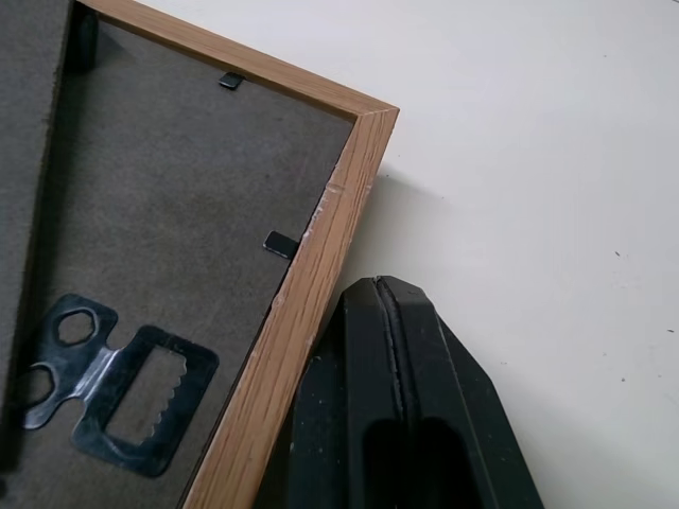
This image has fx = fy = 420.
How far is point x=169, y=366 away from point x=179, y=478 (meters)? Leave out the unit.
0.019
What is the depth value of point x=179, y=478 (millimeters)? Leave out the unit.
70
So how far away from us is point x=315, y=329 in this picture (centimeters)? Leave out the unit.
8.0
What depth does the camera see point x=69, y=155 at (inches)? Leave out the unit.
3.7
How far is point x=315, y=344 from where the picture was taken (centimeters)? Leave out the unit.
7.9
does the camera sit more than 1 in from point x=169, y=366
Yes.
